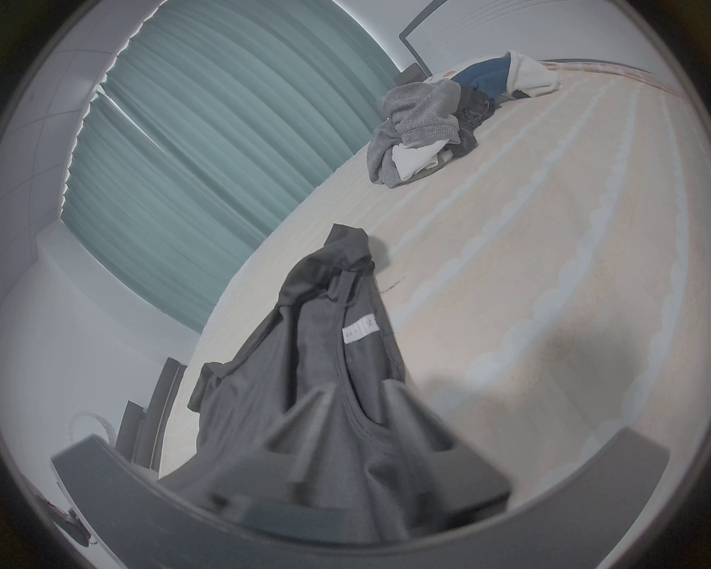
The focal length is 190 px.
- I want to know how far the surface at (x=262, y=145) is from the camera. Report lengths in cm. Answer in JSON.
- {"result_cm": 110.3}
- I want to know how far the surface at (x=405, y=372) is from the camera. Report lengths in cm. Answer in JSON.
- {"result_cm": 12.2}
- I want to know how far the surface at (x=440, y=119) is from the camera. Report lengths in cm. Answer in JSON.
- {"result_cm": 20.0}
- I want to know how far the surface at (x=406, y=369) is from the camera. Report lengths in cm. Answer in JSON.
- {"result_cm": 12.3}
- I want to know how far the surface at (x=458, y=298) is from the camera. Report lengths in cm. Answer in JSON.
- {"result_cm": 12.8}
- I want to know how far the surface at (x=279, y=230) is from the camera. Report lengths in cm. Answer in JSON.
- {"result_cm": 101.3}
